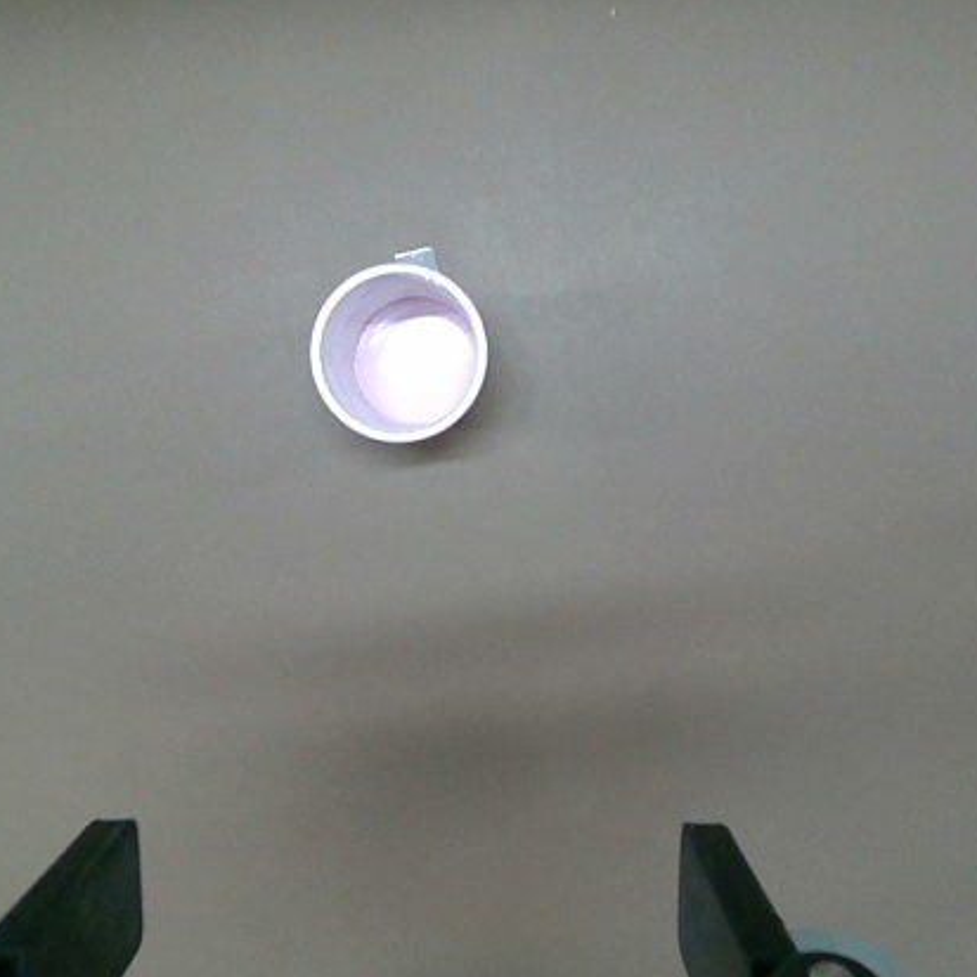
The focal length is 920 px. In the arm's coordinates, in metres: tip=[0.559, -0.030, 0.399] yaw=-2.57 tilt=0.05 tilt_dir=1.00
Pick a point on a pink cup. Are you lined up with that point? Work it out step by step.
Pink cup: pixel (396, 356)
Going straight down, the gripper lands at: (484, 527)
Error right in the picture ≈ -0.050 m
Error up in the picture ≈ 0.105 m
Picture right, in the arm's axes = (cos(yaw), sin(yaw)) = (cos(-2.57), sin(-2.57)) = (-0.841, -0.541)
Picture up, in the arm's axes = (-sin(yaw), cos(yaw)) = (0.541, -0.841)
Move = error right × picture right + error up × picture up = -0.050 × (-0.841, -0.541) + 0.105 × (0.541, -0.841) = (0.099, -0.061) m
Target = tip + move = (0.559, -0.030) + (0.099, -0.061) = (0.658, -0.091) m
Length of the move = √(0.099² + (-0.061)²) = 0.116 m
Lined up (within 0.02 m)? 0.116 ≥ 0.02, so no
